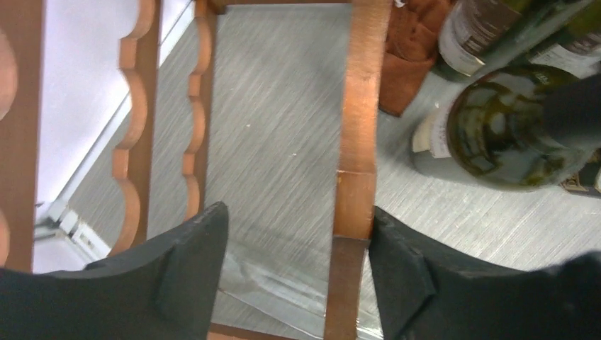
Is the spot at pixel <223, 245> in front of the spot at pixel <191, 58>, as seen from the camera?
Yes.
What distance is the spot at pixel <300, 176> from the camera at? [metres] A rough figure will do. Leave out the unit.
0.39
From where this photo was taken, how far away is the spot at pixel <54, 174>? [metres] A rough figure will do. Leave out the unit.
0.44
